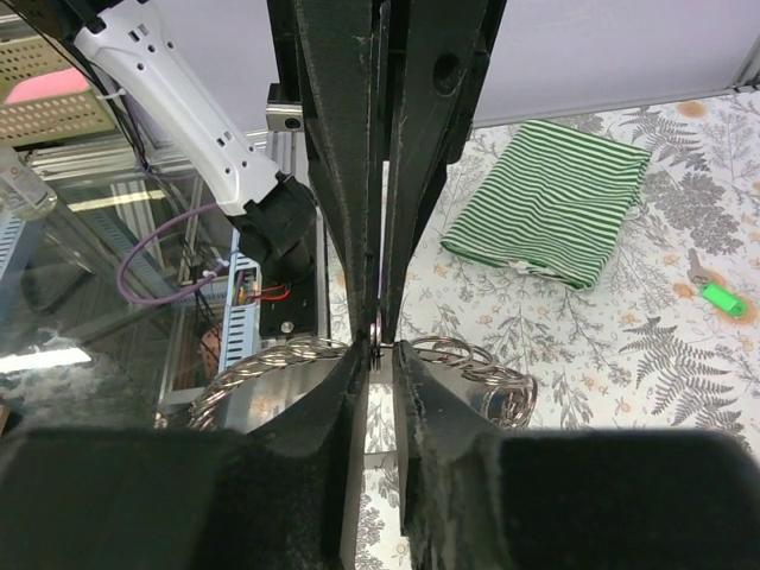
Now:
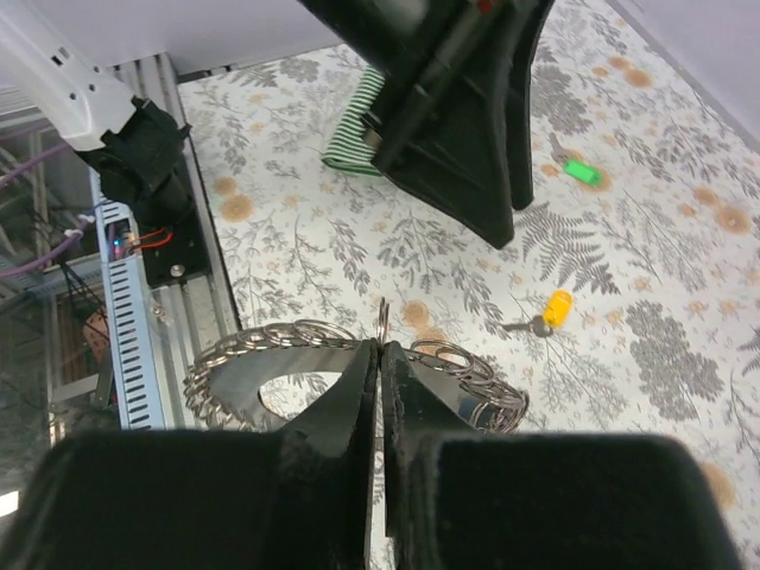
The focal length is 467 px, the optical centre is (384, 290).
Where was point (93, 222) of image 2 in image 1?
[227, 266]
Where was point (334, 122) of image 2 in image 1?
[459, 206]
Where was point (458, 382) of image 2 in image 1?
moved
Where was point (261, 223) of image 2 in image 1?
hidden
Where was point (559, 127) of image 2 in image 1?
[702, 244]
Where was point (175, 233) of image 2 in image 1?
[292, 291]
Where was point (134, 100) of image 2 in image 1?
[278, 175]
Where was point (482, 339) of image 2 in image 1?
hidden
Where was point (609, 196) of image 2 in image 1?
[753, 332]
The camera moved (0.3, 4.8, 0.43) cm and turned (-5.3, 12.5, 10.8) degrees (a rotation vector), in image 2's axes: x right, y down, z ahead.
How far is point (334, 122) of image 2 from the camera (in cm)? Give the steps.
Same point in image 1: (459, 206)
Lens distortion: small
With the camera's turn undone = (459, 206) rotated by (5.3, -12.5, -10.8) degrees = (336, 158)
Shift in y = 158 - 122 = 36 px
Pixels from centre = 158 - 290 = -132 px
Depth = (focal length · move down - pixels from centre · move ahead) / shift = (467 · 4.8 - (-132) · 0.43) / 36 = (2241.6 - (-56.76)) / 36 = 2298.36 / 36 = 63.8 cm
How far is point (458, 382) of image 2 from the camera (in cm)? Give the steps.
Same point in image 1: it moved, so can't triangulate
Depth by eye ≈ 16.3 cm
